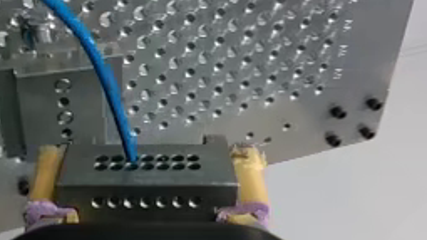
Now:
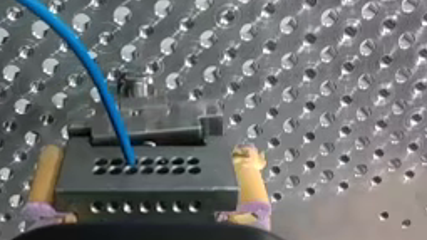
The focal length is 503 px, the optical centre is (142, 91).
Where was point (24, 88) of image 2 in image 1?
out of view
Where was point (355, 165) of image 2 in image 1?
[227, 95]
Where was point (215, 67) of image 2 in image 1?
[110, 13]
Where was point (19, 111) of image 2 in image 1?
out of view
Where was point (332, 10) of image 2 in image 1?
out of view
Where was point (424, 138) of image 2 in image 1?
[281, 70]
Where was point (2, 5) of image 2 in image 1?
out of view
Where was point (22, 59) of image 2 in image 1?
out of view
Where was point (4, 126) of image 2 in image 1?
out of view
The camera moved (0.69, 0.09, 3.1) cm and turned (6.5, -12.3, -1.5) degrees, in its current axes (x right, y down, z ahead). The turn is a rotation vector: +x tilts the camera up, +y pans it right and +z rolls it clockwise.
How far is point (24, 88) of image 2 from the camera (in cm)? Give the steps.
Same point in image 1: out of view, so can't triangulate
Depth by eye ~ 25.6 cm
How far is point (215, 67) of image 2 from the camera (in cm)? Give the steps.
Same point in image 1: (110, 13)
Lens distortion: small
Corrected for the turn = (110, 13) rotated by (-6.5, 12.3, 1.5) degrees = (220, 71)
Parallax in x = 220 - 215 = 5 px, too small to triangulate
Depth by eye ~ 25.8 cm
